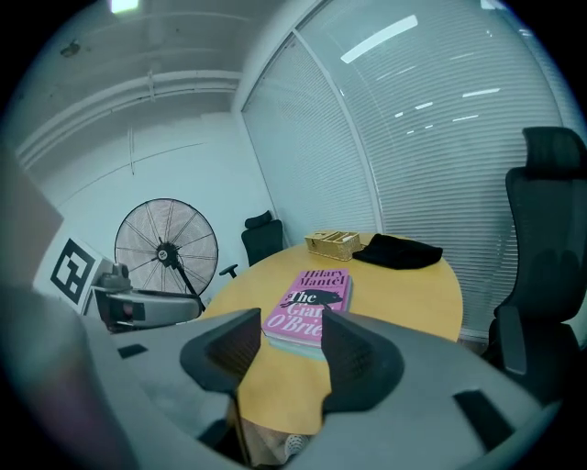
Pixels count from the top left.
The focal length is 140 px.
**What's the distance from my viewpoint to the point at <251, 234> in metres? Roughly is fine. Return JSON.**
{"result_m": 1.50}

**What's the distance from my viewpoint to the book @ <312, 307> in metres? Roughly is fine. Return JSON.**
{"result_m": 0.28}

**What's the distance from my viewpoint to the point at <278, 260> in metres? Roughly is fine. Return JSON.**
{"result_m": 0.83}

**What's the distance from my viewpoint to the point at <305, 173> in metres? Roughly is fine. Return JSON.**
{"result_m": 0.99}

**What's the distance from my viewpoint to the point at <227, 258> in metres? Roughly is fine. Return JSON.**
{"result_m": 1.44}

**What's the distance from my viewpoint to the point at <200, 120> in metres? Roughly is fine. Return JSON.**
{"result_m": 1.18}

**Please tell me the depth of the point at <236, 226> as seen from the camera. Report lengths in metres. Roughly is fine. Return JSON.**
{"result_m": 1.49}

